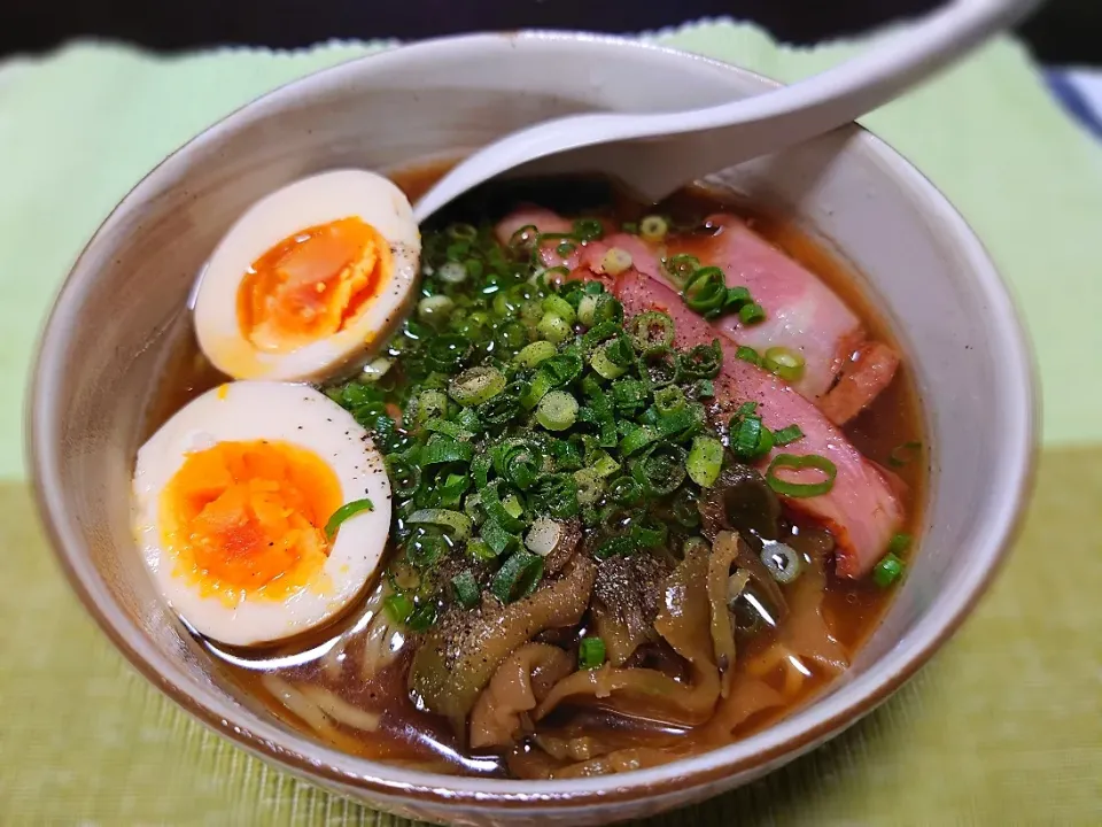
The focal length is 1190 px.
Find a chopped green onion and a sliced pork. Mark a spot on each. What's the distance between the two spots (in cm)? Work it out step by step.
Chopped green onion: at (797, 466), depth ≈ 24.5 cm
Sliced pork: at (777, 410), depth ≈ 25.1 cm
Difference across the image ≈ 1.2 cm
Depth difference = 25.1 − 24.5 = 0.6 cm
Distance = √(difference across the image² + depth difference²) = √(1.2² + 0.6²) = 1.3 cm
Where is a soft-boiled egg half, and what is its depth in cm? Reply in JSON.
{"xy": [261, 510], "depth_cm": 23.9}
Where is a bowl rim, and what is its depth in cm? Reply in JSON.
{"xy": [569, 789], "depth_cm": 18.7}
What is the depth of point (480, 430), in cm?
24.3
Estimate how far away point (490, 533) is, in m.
0.23
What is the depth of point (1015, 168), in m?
0.32
